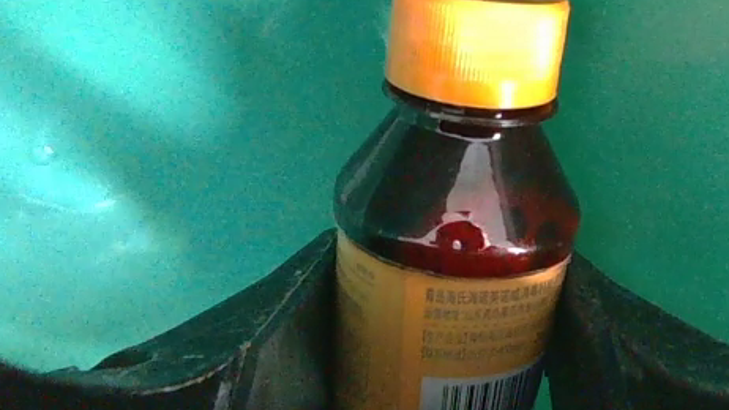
Work out how far the gripper fingertips are from the brown bottle. (in centimetres) Just the number.
6.0
What's the distance between the gripper's fingertips and the orange cap? (in centimetres) Just the number.
7.2
